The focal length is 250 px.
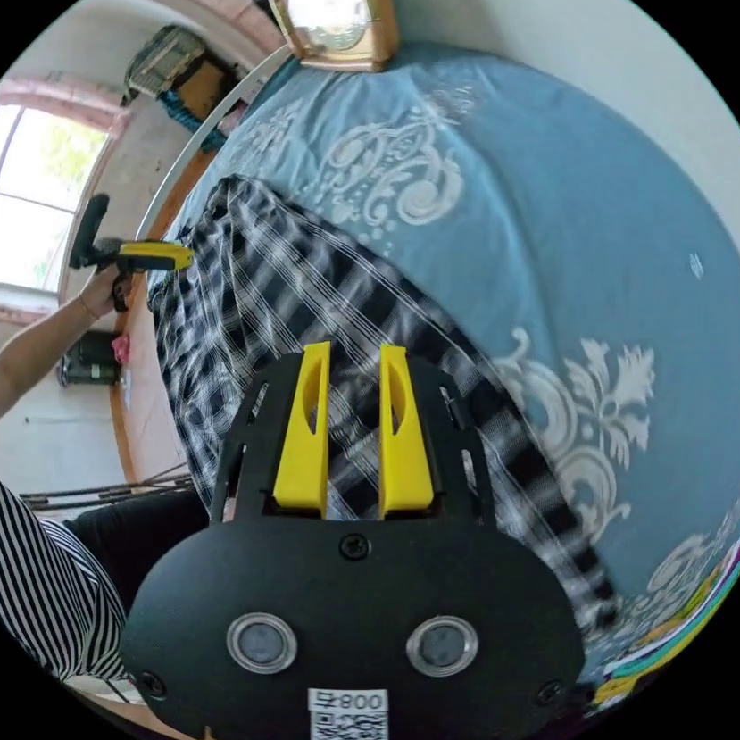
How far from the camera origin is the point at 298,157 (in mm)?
283

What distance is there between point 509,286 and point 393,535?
0.20 metres

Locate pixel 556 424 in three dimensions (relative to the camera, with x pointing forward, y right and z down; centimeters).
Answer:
(16.3, 14.5, 4.3)

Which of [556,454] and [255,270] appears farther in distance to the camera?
[255,270]

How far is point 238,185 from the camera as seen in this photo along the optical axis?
0.32 meters

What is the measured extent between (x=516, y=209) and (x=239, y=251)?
352mm

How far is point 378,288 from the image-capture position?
22.7 centimetres

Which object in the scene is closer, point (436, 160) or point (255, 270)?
point (436, 160)

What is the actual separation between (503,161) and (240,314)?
354 mm

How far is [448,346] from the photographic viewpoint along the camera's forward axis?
7.84 inches

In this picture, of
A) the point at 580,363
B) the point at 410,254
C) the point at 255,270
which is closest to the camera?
the point at 580,363

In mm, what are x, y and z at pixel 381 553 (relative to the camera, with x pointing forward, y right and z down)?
(46, 3, 39)

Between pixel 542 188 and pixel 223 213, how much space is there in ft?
1.53

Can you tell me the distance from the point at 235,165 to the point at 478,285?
0.53 metres

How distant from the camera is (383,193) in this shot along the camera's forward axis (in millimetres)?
226

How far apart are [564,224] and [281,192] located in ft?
1.15

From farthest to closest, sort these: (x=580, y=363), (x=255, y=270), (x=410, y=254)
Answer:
(x=255, y=270)
(x=410, y=254)
(x=580, y=363)

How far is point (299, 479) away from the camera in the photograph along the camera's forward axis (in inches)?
2.52

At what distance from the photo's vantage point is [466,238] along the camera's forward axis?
192 mm

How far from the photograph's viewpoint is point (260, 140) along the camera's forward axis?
0.33 meters

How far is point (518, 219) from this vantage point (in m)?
0.17

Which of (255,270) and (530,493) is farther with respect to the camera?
(255,270)

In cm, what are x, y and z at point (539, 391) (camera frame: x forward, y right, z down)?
(17.0, 13.1, 1.8)
